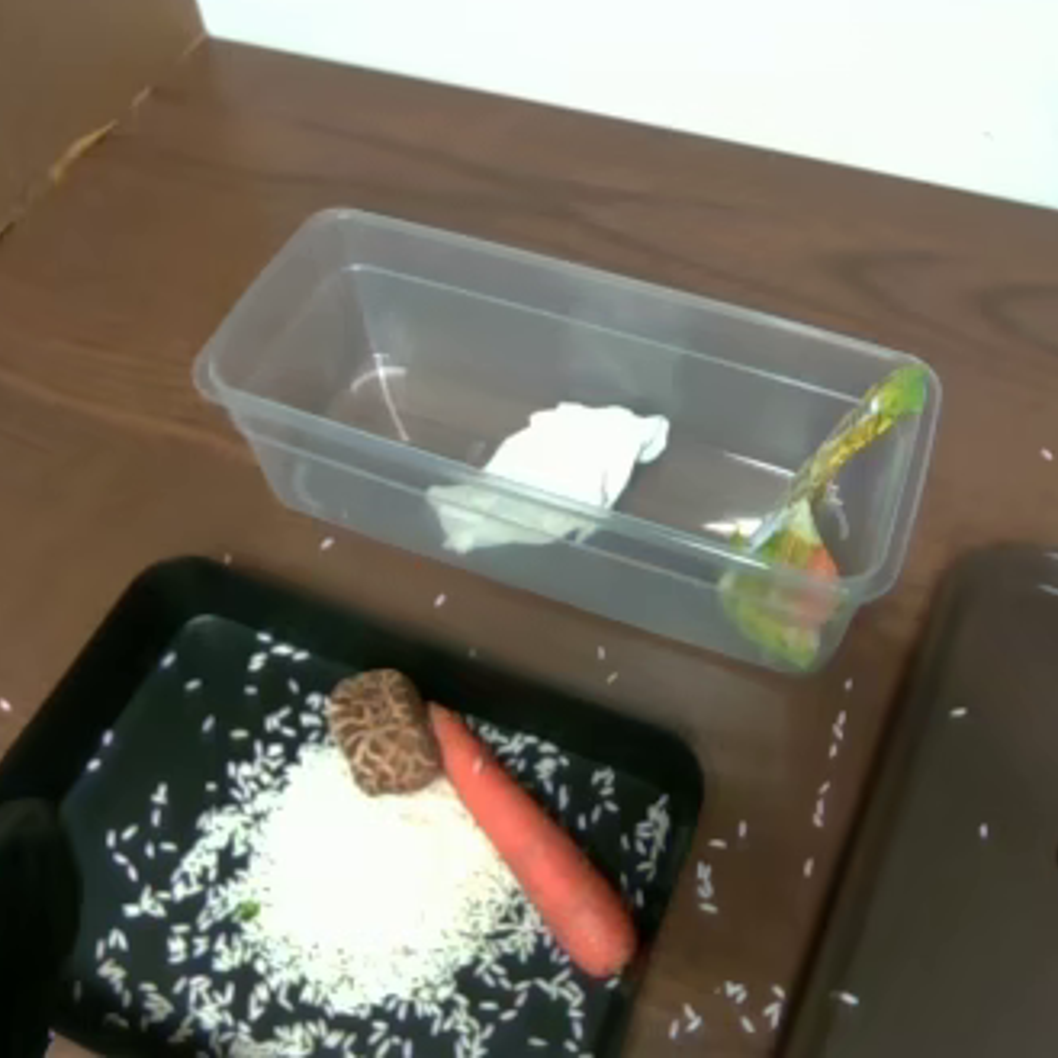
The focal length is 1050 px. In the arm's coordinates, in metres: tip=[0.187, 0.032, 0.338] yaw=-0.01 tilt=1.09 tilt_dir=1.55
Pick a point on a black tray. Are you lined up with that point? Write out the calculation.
Black tray: at (114, 741)
Where the gripper would land if it went straight down: below the picture
Error right in the picture ≈ -0.198 m
Error up in the picture ≈ 0.149 m
Picture right, in the arm's axes = (cos(yaw), sin(yaw)) = (cos(-0.01), sin(-0.01)) = (1.000, -0.010)
Picture up, in the arm's axes = (-sin(yaw), cos(yaw)) = (0.010, 1.000)
Move = error right * picture right + error up * picture up = -0.198 * (1.000, -0.010) + 0.149 * (0.010, 1.000) = (-0.197, 0.151) m
Goal = tip + move = (0.187, 0.032) + (-0.197, 0.151) = (-0.010, 0.183) m
Length of the move = sqrt((-0.197)^2 + 0.151^2) = 0.248 m
Lined up (within 0.02 m)? 0.248 >= 0.02, so no
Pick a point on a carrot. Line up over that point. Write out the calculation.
Carrot: at (580, 908)
Where the gripper would land if it went straight down: below the picture
Error right in the picture ≈ 0.007 m
Error up in the picture ≈ 0.074 m
Picture right, in the arm's axes = (cos(yaw), sin(yaw)) = (cos(-0.01), sin(-0.01)) = (1.000, -0.010)
Picture up, in the arm's axes = (-sin(yaw), cos(yaw)) = (0.010, 1.000)
Move = error right * picture right + error up * picture up = 0.007 * (1.000, -0.010) + 0.074 * (0.010, 1.000) = (0.008, 0.074) m
Goal = tip + move = (0.187, 0.032) + (0.008, 0.074) = (0.195, 0.106) m
Length of the move = sqrt(0.008^2 + 0.074^2) = 0.074 m
Lined up before the move (within 0.02 m)? 0.074 >= 0.02, so no
